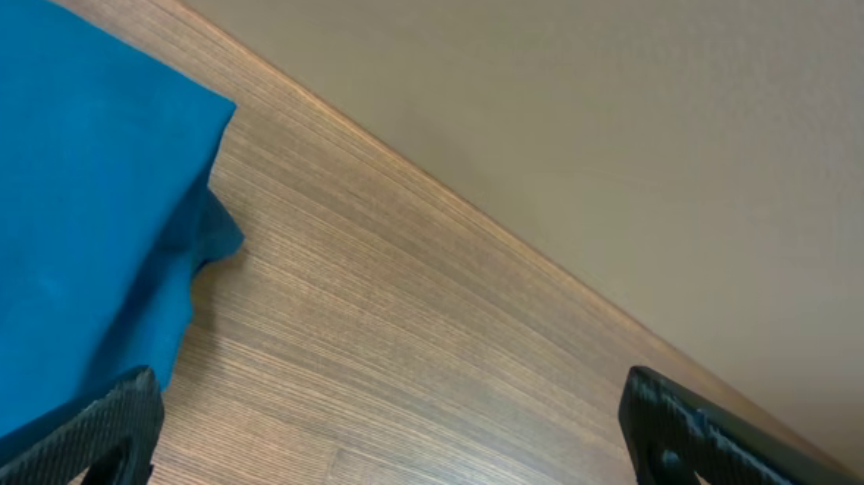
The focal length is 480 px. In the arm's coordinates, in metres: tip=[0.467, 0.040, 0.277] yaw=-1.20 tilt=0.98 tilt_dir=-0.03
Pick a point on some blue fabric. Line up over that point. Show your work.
Blue fabric: pixel (77, 219)
Where the gripper would land: (178, 416)
Error right in the picture ≈ -0.076 m
Error up in the picture ≈ 0.080 m
Picture right, in the arm's axes = (cos(yaw), sin(yaw)) = (cos(-1.20), sin(-1.20)) = (0.362, -0.932)
Picture up, in the arm's axes = (-sin(yaw), cos(yaw)) = (0.932, 0.362)
Move = error right · picture right + error up · picture up = -0.076 · (0.362, -0.932) + 0.080 · (0.932, 0.362) = (0.047, 0.100) m
Goal = tip + move = (0.467, 0.040) + (0.047, 0.100) = (0.514, 0.140) m
Distance to move = √(0.047² + 0.100²) = 0.110 m
Lined up before the move (within 0.02 m)? 0.110 ≥ 0.02, so no
